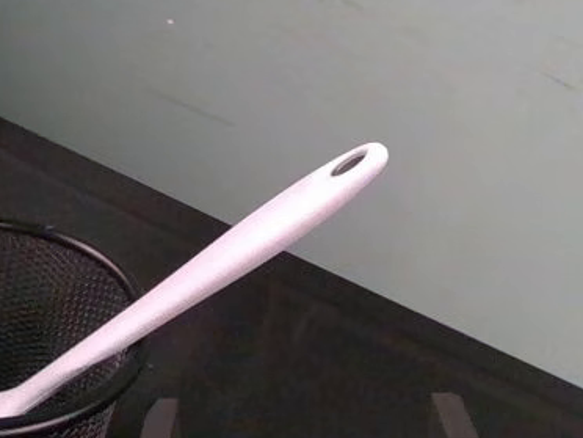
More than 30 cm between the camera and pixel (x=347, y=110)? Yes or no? Yes.
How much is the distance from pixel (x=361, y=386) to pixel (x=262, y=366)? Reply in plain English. Roughly 5.8 cm in a straight line.
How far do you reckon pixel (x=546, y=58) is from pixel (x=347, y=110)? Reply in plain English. It comes to 21.1 cm.
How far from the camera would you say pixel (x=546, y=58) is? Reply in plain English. Roughly 62.5 cm from the viewpoint.
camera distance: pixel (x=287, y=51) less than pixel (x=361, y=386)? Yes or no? No.
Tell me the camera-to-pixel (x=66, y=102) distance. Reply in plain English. That's 79.1 cm.
